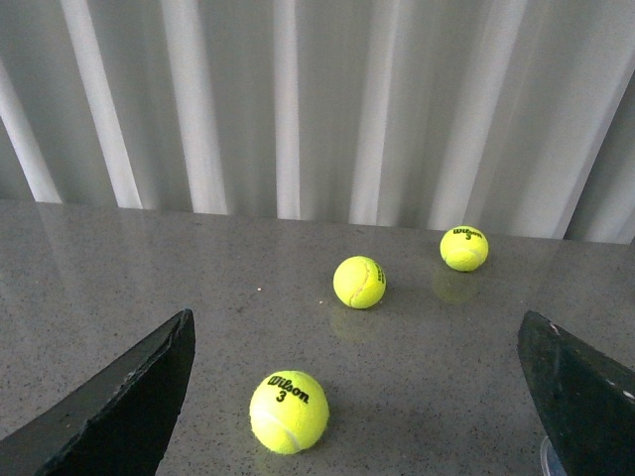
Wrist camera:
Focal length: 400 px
- viewer distance to the spot at pixel 22,388: 38.9 cm
- the spot at pixel 412,211 z distance from camera: 72.4 cm
- straight-line distance the spot at pixel 97,41 to the spot at pixel 461,448: 68.3 cm
- camera depth of the spot at pixel 107,66: 58.2 cm
